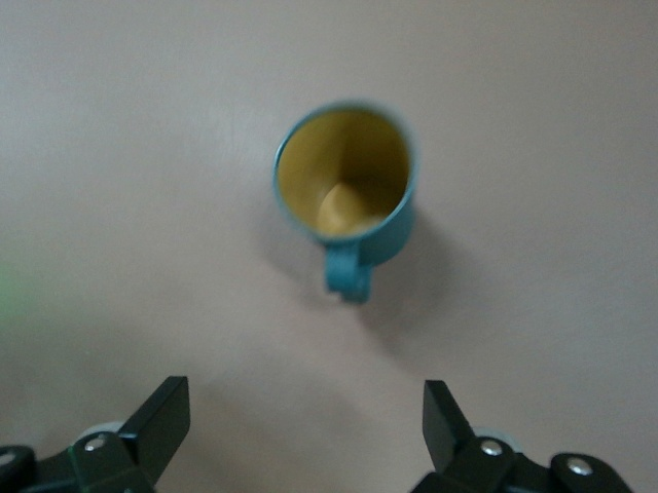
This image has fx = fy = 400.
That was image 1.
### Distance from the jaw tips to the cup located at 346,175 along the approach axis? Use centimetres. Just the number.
16

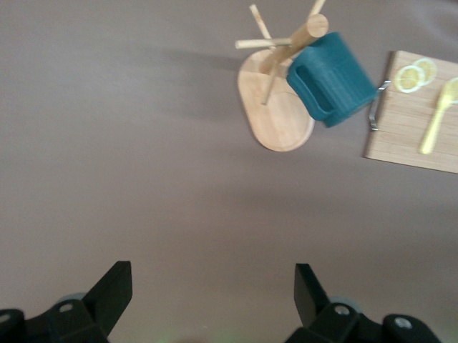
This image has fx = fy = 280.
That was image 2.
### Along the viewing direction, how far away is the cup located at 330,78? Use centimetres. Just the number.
34

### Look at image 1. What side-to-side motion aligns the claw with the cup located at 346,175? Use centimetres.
2 to the right

